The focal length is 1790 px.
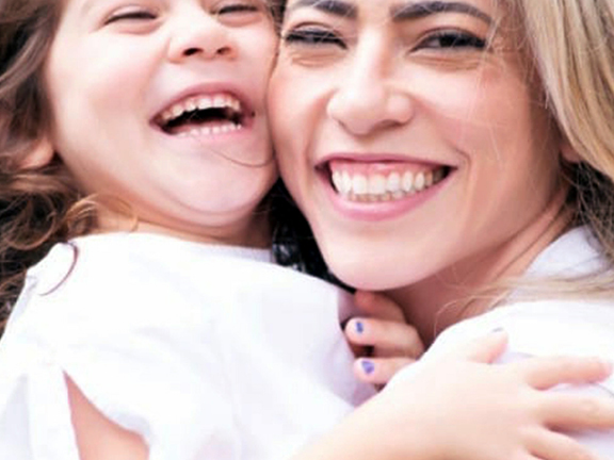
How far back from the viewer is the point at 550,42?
6.55 feet

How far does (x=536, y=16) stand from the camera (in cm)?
201

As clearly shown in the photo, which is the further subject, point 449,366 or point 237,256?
point 237,256

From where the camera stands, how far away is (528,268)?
84.0 inches

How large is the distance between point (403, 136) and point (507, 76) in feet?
0.46

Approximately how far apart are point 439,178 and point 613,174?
0.70 ft

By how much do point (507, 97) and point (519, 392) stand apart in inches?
16.9

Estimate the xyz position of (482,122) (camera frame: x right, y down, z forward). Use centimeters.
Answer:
(20, -12, 207)

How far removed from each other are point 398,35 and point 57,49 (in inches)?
20.3

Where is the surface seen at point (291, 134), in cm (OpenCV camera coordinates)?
(-2, -12, 219)

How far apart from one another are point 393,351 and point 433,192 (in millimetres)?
262

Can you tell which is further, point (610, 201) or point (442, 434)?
point (610, 201)

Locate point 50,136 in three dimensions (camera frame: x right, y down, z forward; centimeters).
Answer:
(-34, -12, 239)

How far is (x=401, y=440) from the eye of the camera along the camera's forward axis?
176 centimetres

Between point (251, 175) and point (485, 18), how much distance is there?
0.40 metres

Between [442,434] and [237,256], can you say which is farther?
[237,256]

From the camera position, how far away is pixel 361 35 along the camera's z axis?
2077 millimetres

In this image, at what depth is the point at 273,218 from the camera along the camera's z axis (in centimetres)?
248

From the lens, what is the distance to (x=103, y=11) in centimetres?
232

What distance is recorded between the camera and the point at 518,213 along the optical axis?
2159mm

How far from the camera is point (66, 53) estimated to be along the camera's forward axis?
2.33m
